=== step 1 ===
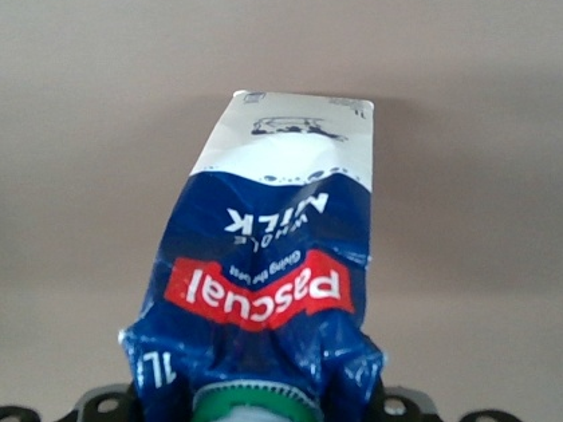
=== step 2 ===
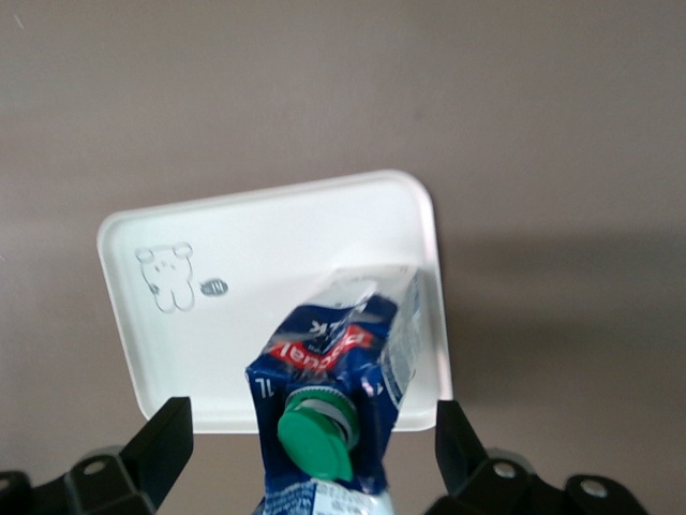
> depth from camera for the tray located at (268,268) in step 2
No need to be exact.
It's about 36 cm away.
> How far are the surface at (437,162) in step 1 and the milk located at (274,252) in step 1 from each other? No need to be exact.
Roughly 22 cm in a straight line.
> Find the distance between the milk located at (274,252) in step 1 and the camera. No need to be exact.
Its depth is about 14 cm.
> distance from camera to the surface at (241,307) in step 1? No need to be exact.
13 cm or so.
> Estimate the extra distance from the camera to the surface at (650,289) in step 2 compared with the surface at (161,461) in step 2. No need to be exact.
Just about 18 cm.
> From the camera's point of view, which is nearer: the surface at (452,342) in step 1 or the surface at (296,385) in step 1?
The surface at (296,385) in step 1 sits closer.
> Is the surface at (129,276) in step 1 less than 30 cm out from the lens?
no
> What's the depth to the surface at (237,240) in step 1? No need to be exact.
Somewhere near 15 cm.
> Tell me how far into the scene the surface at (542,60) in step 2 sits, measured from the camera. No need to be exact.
I'd say 29 cm.
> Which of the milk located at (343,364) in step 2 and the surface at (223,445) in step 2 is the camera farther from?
That would be the surface at (223,445) in step 2.
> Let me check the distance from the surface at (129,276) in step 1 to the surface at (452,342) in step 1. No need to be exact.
I get 24 cm.
